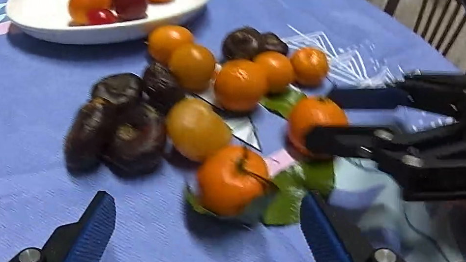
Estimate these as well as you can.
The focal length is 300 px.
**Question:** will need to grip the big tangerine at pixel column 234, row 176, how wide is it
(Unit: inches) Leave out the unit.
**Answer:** 1.6

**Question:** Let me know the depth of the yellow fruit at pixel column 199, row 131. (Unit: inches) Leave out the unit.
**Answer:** 6.8

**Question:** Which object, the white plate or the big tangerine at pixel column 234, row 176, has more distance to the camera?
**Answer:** white plate

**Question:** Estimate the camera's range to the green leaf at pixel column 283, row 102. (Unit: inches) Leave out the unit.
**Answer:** 9.8

